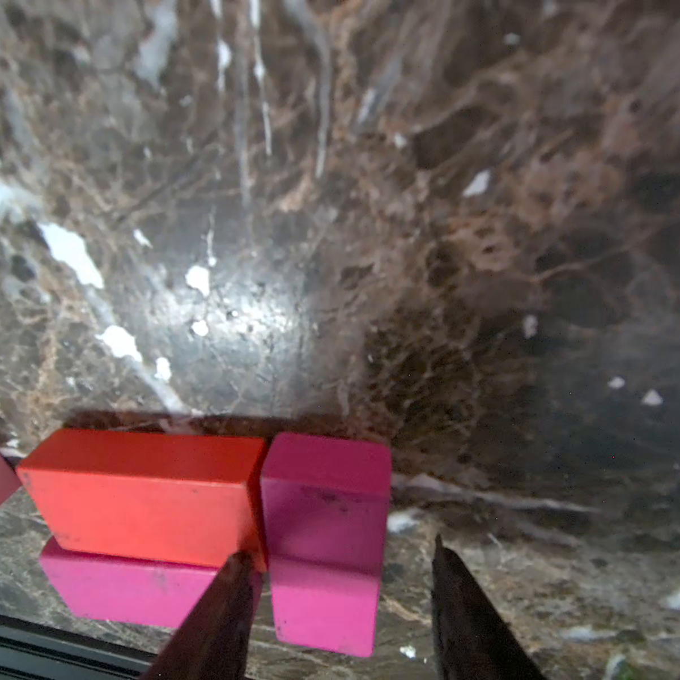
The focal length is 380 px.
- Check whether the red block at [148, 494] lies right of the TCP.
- no
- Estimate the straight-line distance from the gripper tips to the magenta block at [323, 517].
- 2.0cm
